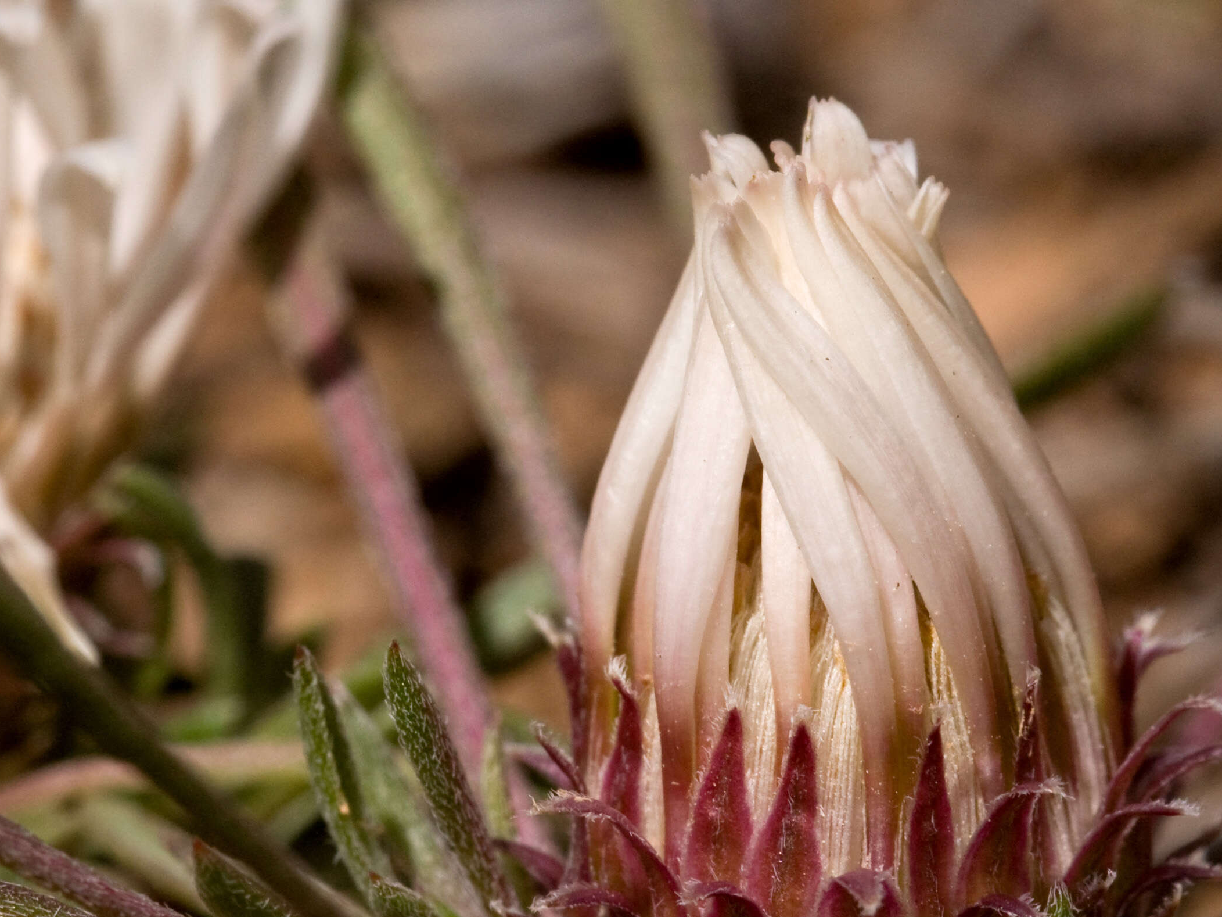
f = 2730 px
(1) Work out how far the curled white petal @ (x=8, y=525) is from the camera's viewpoint.
A. 14.5 centimetres
B. 7.0 centimetres
Solution: B.
(2) I'm wondering how far the reddish-purple stem @ (x=380, y=482) is from the white ray floret @ (x=838, y=511).
A. 2.5 centimetres
B. 4.4 centimetres
Solution: A.
(3) Please identify which of the reddish-purple stem @ (x=380, y=482) and the white ray floret @ (x=838, y=511) is nearest the camera.
A. the white ray floret
B. the reddish-purple stem
Solution: A.
(4) What depth would a depth sensor at the camera report for the spot at pixel (x=839, y=810)?
A. 5.8 centimetres
B. 1.2 centimetres
C. 3.4 centimetres
D. 2.0 centimetres
Solution: A.
(5) depth of the spot at pixel (x=701, y=796)
A. 11.9 centimetres
B. 49.4 centimetres
C. 5.8 centimetres
D. 24.2 centimetres
Solution: C.
(6) What's the camera depth reading for the spot at pixel (x=935, y=572)?
A. 5.6 centimetres
B. 9.9 centimetres
Solution: A.
